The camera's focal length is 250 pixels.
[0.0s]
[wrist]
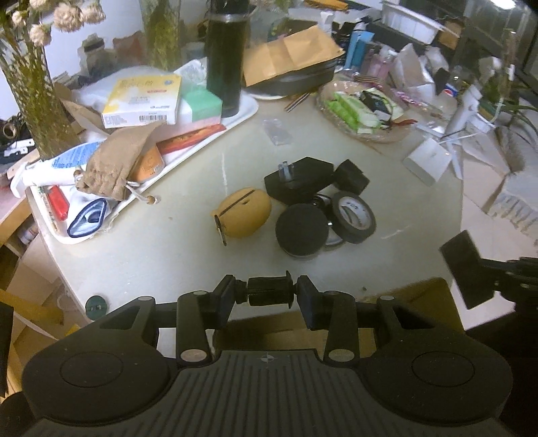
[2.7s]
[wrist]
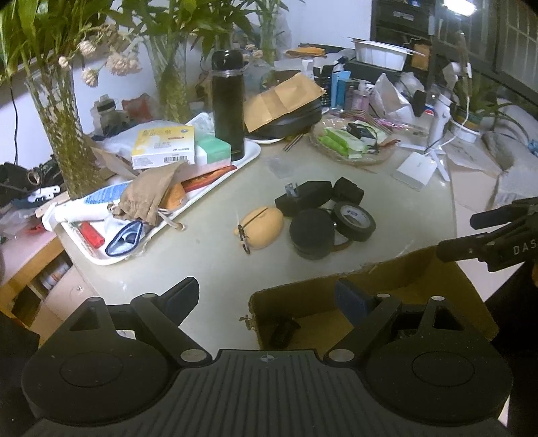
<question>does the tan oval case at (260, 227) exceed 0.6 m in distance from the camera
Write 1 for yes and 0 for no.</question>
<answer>0</answer>
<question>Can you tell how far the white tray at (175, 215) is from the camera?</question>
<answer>~0.373 m</answer>
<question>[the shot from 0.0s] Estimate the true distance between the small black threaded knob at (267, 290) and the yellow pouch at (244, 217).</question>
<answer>~0.133 m</answer>
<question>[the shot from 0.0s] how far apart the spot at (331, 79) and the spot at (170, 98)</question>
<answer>~0.410 m</answer>
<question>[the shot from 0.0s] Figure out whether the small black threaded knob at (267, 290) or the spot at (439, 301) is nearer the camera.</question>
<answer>The small black threaded knob at (267, 290)</answer>
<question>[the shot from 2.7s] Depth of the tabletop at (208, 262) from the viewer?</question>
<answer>~0.336 m</answer>
